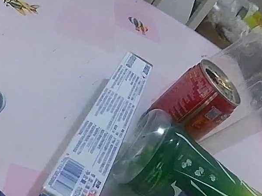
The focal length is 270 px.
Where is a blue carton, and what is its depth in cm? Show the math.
Location: (96, 145)
Opposite edges: (74, 133), (117, 155)
Span in pixels = √((117 − 74)² + (155 − 133)²) = 48 px
Physical span ≈ 3.5 cm
Distance = focal length × physical span ÷ span in pixels = 270 × 3.5 ÷ 48 = 19.7 cm
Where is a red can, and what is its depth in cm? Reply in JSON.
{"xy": [196, 101], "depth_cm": 24.7}
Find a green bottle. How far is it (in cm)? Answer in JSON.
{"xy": [196, 178], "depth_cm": 20.2}
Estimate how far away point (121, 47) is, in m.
0.401
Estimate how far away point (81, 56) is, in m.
0.342
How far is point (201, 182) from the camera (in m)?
0.202
